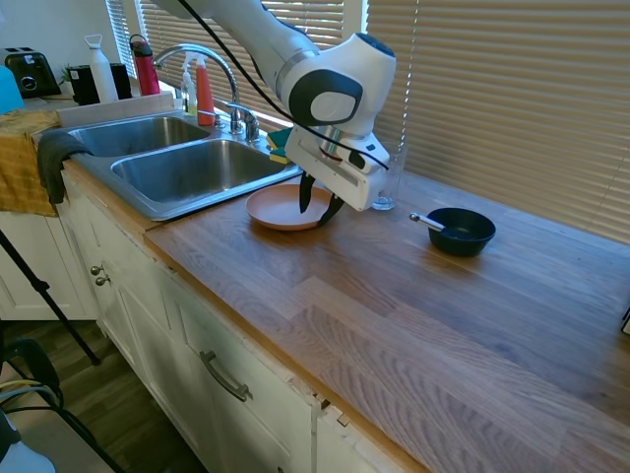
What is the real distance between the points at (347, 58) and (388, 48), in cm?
6.1
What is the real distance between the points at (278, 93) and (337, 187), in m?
0.199
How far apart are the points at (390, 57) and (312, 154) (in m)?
0.213
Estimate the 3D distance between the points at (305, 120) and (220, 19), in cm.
16.7
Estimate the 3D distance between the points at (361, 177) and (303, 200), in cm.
16.5
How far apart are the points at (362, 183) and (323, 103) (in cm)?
16.4
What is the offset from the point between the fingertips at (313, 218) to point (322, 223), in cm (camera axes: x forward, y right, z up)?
-2.7, 1.7, -1.1
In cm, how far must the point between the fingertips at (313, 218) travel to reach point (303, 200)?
4.2
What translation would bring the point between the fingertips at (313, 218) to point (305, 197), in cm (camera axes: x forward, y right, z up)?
-2.3, -1.5, 3.9
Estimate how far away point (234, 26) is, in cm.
51.6
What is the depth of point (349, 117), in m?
0.558
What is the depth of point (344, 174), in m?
0.665
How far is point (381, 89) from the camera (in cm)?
56.2
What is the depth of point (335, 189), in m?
0.687
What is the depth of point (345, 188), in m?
0.671
